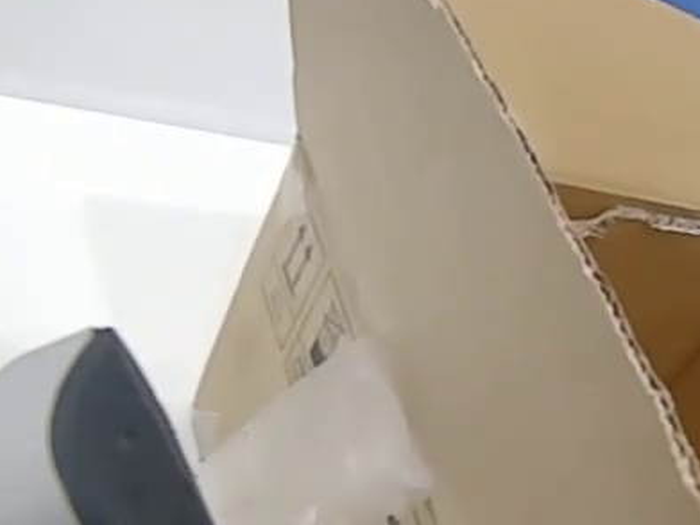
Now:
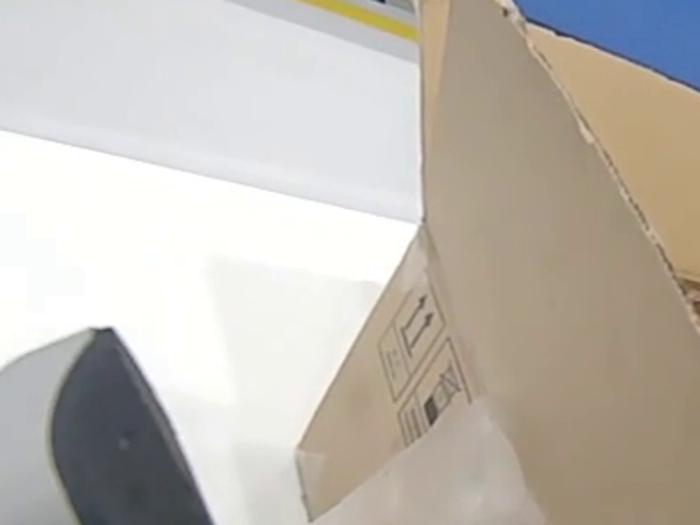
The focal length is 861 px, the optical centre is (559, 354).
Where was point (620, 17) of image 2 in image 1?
out of view
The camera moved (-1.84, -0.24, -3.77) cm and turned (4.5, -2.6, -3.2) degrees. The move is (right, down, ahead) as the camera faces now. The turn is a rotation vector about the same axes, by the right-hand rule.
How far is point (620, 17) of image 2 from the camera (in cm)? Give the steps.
In image 1: out of view, so can't triangulate
Estimated depth ≈ 272.4 cm
